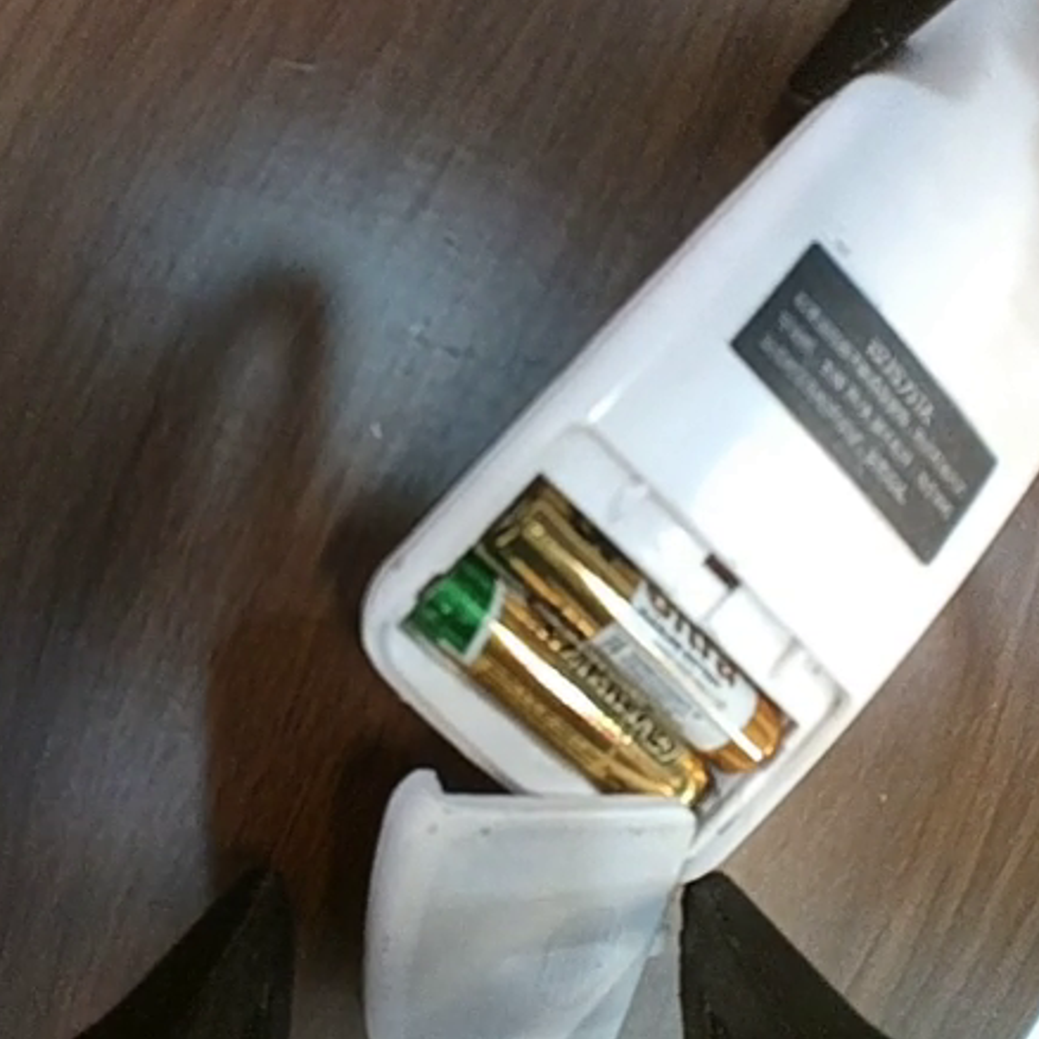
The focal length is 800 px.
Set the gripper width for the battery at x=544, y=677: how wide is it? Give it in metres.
0.011 meters
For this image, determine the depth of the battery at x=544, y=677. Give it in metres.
0.084 meters
